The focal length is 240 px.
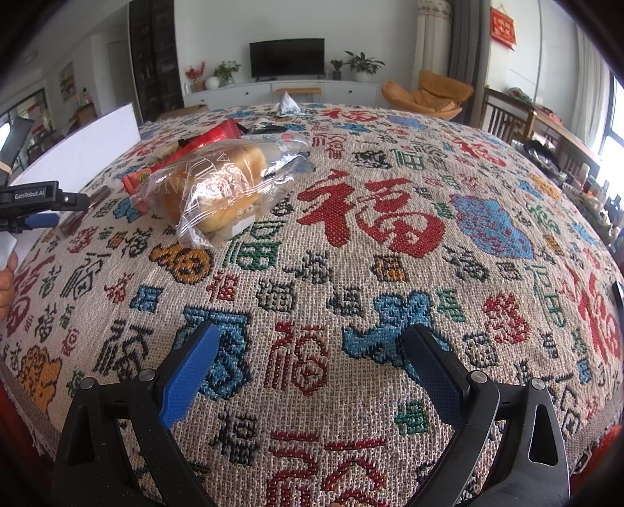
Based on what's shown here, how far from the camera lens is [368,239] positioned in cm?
16.2

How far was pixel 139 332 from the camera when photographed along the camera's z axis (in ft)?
0.36

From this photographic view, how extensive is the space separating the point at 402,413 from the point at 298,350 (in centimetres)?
5.8

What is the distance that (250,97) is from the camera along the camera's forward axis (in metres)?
2.29

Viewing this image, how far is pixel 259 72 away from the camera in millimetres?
2181

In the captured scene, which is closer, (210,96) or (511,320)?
(511,320)

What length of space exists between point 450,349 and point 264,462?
0.10m

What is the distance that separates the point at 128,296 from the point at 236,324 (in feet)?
0.28

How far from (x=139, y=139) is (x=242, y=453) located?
0.60m

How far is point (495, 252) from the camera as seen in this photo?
0.505 ft

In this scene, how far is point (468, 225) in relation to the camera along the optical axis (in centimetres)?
17.7

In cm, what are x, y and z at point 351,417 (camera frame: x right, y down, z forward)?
(1.9, 6.9, 8.7)

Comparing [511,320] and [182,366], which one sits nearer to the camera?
[182,366]

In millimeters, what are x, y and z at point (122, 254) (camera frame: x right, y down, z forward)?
(-154, -4, 156)

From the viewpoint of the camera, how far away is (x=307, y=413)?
0.09 metres

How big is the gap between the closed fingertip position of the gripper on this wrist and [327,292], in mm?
20

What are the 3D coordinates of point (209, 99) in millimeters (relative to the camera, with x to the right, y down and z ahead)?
(-1222, -1959, 2315)

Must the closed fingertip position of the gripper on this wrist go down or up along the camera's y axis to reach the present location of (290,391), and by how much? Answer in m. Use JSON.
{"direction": "down", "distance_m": 0.023}

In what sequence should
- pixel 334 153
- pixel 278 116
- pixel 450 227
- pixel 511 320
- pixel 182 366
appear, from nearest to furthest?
pixel 182 366
pixel 511 320
pixel 450 227
pixel 334 153
pixel 278 116

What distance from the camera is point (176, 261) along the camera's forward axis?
149mm

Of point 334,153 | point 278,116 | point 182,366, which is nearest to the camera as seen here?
point 182,366

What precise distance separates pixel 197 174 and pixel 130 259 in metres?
0.09

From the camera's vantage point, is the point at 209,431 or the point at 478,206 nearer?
the point at 209,431

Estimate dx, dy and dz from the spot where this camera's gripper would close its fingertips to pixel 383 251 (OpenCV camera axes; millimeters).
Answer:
(49, -41, 25)

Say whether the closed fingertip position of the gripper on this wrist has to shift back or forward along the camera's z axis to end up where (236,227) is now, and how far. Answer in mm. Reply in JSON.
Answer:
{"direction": "forward", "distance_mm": 24}

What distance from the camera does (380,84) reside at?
2.13 m

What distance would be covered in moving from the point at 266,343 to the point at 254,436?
4.6 centimetres
